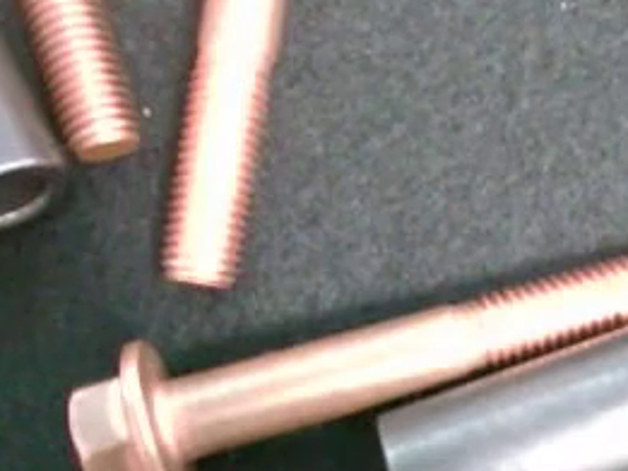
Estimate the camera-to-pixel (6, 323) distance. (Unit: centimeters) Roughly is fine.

Approx. 15 centimeters.

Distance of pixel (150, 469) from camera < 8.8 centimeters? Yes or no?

No.

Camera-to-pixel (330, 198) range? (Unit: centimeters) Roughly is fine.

Approx. 15 centimeters.

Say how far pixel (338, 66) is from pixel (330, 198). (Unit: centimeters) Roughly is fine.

Approx. 2 centimeters.

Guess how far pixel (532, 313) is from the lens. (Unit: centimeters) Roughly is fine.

Approx. 13 centimeters.

